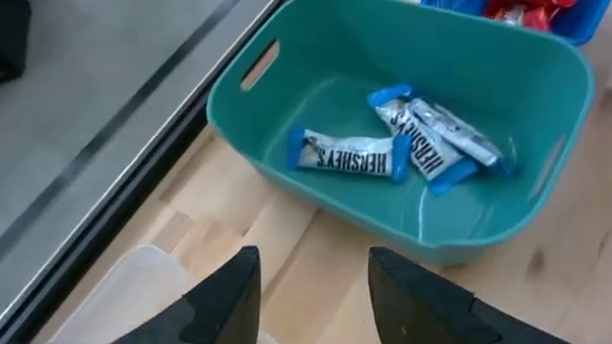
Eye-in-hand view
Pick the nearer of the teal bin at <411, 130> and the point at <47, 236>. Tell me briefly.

The teal bin at <411, 130>, by the look of it.

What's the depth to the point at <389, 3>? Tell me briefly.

Roughly 11 inches from the viewpoint.

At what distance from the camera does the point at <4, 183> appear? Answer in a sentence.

The camera is 59 inches from the point at <4, 183>.

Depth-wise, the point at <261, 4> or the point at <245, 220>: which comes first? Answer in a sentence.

The nearer one is the point at <245, 220>.

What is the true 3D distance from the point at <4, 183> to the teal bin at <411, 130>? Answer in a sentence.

It's about 70 inches.

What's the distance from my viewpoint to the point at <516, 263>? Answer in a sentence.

The camera is 10 inches from the point at <516, 263>.

